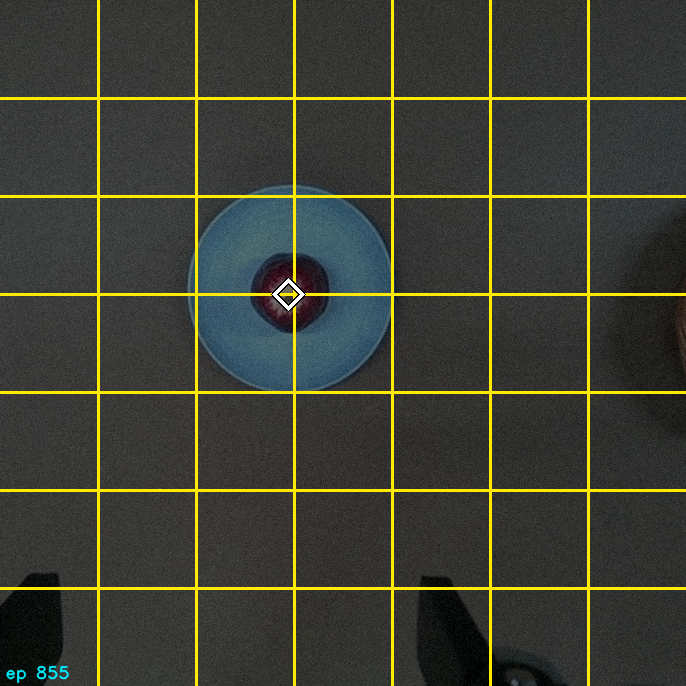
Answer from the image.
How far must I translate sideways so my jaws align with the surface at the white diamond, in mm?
That's 19 mm to the right.

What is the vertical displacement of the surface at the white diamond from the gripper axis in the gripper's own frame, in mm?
Go 107 mm up.

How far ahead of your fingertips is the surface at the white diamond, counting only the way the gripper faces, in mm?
Around 372 mm to go.

